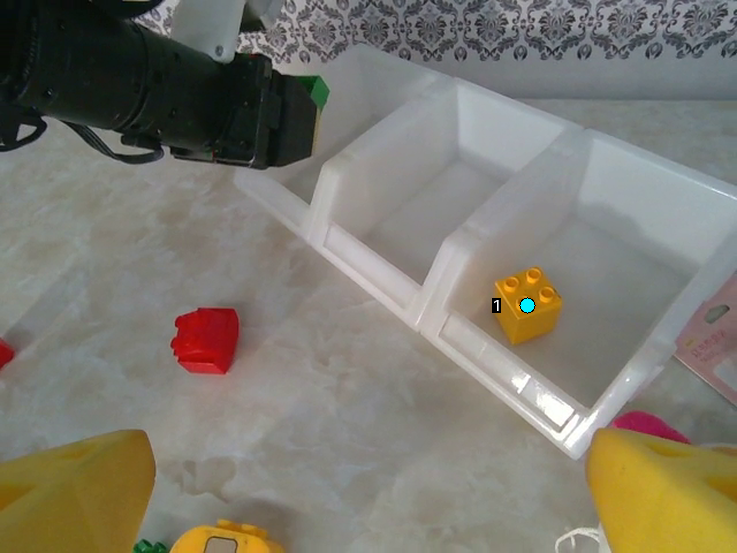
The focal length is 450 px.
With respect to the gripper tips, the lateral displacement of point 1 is 4.0 inches to the right.
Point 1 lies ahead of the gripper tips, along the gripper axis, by 7.3 inches.
